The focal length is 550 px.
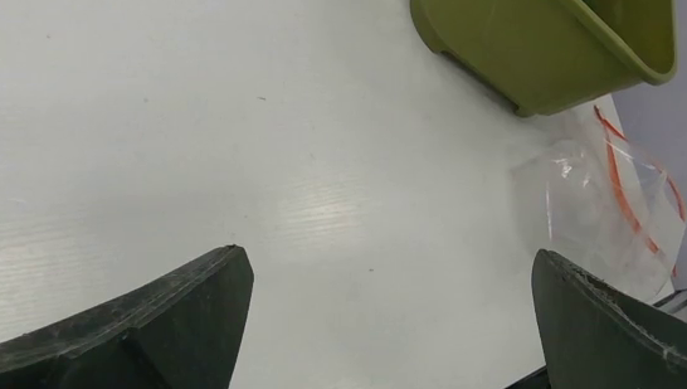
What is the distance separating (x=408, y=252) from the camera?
0.500 meters

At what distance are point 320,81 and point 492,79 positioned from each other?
0.216 m

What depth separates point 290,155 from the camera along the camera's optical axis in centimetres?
45.8

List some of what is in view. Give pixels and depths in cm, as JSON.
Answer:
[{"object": "bag", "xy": [605, 207], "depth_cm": 71.3}]

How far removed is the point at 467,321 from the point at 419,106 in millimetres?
221

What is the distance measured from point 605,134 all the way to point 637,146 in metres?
0.083

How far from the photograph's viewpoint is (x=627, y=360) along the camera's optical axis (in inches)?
3.12

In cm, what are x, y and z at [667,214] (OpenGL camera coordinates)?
(49.8, -3.1, -78.5)

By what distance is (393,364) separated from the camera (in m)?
0.458

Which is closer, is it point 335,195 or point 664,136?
point 335,195

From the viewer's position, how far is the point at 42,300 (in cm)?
33.8

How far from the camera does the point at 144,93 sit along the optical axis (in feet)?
1.330

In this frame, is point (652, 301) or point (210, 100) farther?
point (652, 301)

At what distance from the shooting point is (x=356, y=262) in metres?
0.466

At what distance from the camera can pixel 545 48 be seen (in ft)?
1.733

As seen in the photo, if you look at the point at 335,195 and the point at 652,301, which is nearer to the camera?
the point at 335,195

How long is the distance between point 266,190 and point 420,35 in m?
0.269

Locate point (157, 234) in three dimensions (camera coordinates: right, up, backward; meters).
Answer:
(-0.124, -0.027, -0.384)
